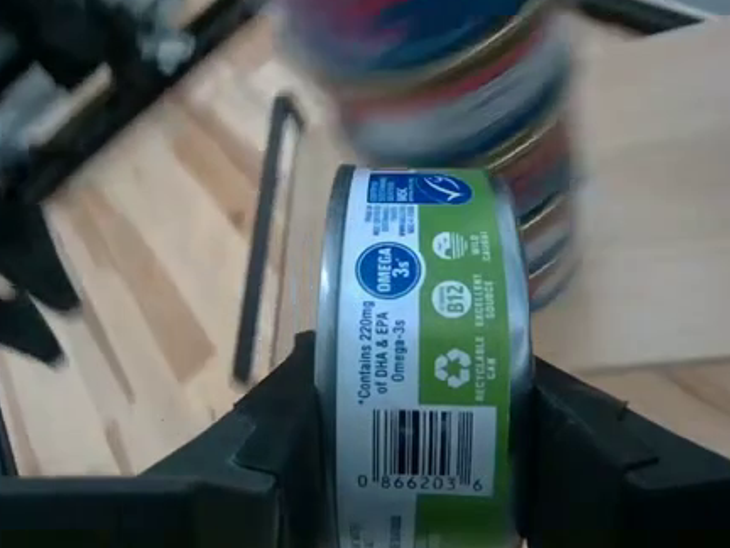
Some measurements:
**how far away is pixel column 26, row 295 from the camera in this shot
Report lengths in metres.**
Roughly 0.388m.

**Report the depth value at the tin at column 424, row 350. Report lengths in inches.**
About 3.3in.

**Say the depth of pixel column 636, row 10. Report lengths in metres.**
It's about 0.513m away.

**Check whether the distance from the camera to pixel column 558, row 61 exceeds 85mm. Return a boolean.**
True

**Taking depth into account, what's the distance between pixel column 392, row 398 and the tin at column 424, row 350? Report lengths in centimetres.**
Just about 0.9cm.

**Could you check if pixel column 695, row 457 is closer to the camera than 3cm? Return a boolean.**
False

